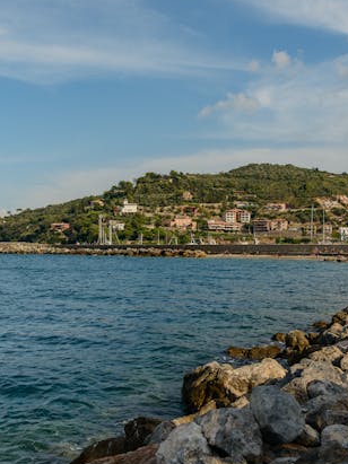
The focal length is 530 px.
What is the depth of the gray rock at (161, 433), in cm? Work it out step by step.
Endpoints: (171, 420), (149, 444)
True size ≈ 40.4 cm
Apparent size = sqrt((171 - 149)^2 + (444 - 420)^2) = 33 px
Depth = focal length * true size / apparent size = 530 * 40.4 / 33 = 648.8 cm
